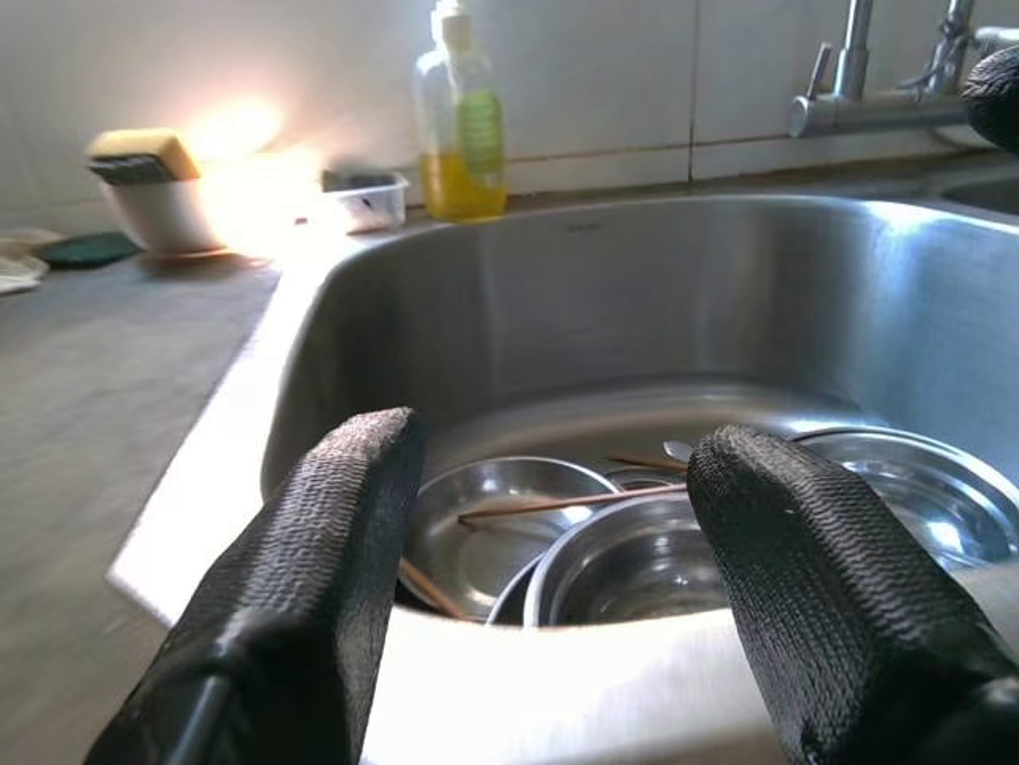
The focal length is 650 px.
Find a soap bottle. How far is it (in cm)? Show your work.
Location: (457, 102)
Edges: (417, 113), (500, 107)
Apparent size = √((500 − 417)² + (113 − 107)²) = 83 px
Physical size ≈ 6.6 cm
Depth = focal length × physical size / apparent size = 650 × 6.6 / 83 = 51.7 cm
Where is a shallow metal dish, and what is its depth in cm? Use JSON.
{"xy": [472, 561], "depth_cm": 45.7}
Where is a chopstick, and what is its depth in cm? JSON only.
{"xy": [543, 506], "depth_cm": 47.5}
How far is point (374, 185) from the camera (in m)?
0.559
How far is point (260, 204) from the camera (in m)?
0.485
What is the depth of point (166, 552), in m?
0.167
